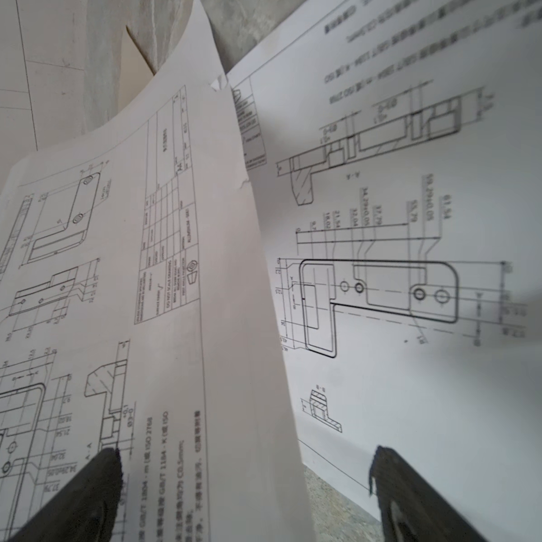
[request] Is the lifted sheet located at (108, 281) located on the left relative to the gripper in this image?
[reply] yes
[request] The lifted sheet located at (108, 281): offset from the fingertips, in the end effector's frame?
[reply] 2.6 inches to the left, then 0.9 inches up, then 2.8 inches forward
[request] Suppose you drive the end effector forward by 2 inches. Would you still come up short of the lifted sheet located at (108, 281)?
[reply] yes
